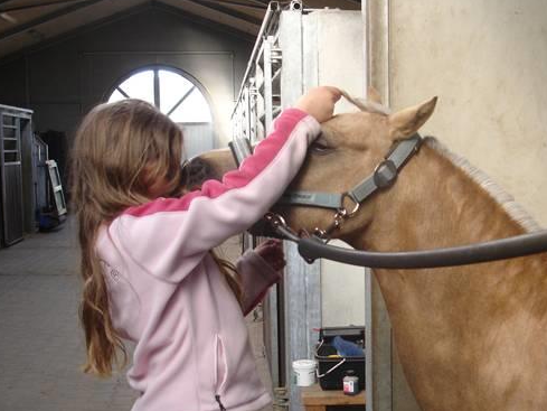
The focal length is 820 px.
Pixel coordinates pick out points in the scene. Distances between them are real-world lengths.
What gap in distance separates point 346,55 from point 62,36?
19.5m

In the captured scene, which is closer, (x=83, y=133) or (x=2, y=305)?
(x=83, y=133)

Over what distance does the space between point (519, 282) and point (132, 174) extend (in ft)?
3.16

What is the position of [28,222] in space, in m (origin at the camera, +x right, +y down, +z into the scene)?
(-4.97, 0.35, 17.07)

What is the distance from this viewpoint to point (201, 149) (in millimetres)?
23195

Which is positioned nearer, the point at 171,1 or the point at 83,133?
the point at 83,133

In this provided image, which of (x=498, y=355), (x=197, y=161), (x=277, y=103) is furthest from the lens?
(x=277, y=103)

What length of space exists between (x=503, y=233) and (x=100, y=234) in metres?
0.95

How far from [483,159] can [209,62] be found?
2081 centimetres

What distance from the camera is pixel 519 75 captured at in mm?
2591

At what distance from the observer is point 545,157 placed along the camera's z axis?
2.60m

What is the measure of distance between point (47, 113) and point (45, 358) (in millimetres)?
16812

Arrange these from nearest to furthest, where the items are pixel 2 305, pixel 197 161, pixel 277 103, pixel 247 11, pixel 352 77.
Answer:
pixel 197 161 < pixel 352 77 < pixel 277 103 < pixel 2 305 < pixel 247 11

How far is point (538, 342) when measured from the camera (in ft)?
6.00

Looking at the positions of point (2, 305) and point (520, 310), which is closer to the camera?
point (520, 310)

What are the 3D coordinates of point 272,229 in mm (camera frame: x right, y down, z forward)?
(-2, 57, 2005)

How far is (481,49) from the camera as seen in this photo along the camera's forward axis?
8.46 ft

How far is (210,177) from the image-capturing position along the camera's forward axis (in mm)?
2135

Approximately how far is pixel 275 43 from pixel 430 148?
3.37 meters

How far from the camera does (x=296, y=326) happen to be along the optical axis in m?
4.80

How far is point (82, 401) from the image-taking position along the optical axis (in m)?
5.85

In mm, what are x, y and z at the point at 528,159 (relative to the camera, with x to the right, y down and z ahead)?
(815, -147, 2599)

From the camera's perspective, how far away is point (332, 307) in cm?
488
